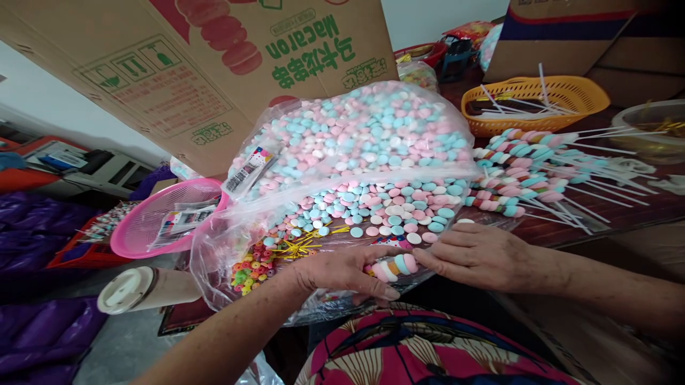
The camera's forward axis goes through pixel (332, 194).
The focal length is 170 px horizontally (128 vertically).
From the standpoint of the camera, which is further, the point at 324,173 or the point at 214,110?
the point at 214,110

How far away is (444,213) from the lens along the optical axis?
0.334m

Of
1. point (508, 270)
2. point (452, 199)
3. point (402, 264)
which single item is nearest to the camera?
point (508, 270)

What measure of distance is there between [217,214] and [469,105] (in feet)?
2.443

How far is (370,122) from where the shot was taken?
0.383 meters

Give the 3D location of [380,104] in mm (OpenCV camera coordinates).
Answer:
(108, -270, 386)

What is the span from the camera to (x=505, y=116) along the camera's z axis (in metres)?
0.413

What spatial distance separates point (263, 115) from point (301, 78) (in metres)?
0.165

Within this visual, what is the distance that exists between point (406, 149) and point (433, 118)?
0.340 feet

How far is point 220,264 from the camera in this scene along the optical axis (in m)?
0.344

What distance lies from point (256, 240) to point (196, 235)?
111 millimetres

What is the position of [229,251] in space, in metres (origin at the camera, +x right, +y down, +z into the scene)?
(-0.214, 0.156, 0.352)

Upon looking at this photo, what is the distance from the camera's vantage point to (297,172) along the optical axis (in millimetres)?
394

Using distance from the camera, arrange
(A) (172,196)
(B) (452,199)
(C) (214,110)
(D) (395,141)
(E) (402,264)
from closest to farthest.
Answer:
1. (E) (402,264)
2. (B) (452,199)
3. (D) (395,141)
4. (C) (214,110)
5. (A) (172,196)

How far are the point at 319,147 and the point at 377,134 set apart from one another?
136 mm

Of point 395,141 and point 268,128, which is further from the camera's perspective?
point 268,128

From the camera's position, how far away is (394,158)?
36.3cm

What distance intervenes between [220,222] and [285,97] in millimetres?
459

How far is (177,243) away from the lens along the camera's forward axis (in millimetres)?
365

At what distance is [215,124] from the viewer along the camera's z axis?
45.4 centimetres

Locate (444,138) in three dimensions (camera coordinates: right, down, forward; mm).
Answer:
(227, -150, 344)

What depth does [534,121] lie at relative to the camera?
36.4 centimetres

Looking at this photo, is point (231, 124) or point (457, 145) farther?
point (231, 124)
